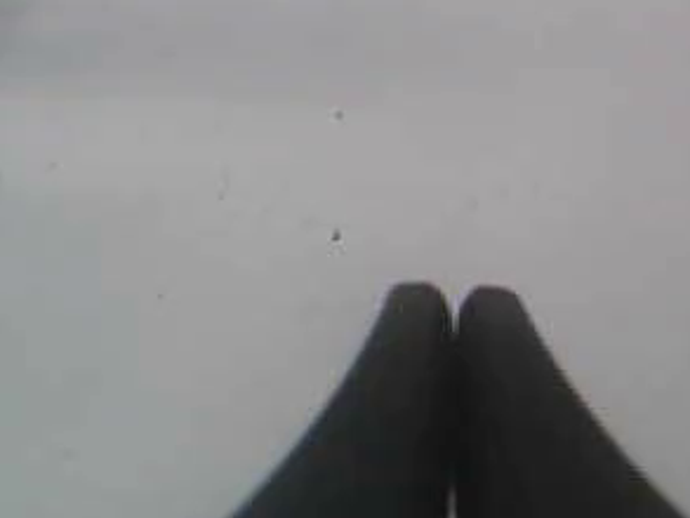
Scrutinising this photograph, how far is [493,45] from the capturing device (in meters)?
0.41

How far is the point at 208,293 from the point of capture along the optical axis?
335 mm

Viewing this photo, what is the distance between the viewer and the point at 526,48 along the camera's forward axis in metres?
0.41

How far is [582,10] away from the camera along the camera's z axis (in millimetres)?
427

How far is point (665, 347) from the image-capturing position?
0.31 metres

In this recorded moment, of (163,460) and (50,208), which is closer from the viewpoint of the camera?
(163,460)

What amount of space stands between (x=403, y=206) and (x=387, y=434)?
268mm

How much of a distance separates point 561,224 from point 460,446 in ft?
0.83

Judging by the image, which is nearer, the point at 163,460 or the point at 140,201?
the point at 163,460

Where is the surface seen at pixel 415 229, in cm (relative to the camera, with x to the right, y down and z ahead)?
(2.1, -0.9, 34.8)

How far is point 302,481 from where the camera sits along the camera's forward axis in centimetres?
8.5

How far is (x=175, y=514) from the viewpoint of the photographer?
0.28 m

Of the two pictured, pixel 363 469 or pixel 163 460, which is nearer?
pixel 363 469

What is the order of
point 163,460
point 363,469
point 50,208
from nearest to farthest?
1. point 363,469
2. point 163,460
3. point 50,208

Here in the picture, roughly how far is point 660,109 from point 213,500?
196 mm

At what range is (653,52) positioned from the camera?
405 mm

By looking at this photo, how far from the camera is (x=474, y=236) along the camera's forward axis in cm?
34.4

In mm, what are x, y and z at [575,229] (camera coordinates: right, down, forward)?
(69, -8, 343)

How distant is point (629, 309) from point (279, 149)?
12.6 cm

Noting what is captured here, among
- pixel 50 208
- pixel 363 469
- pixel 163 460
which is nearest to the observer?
pixel 363 469

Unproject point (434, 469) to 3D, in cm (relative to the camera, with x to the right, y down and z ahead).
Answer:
(0.7, 1.5, 8.9)

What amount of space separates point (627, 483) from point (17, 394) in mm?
254

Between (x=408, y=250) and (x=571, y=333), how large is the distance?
5.5 cm
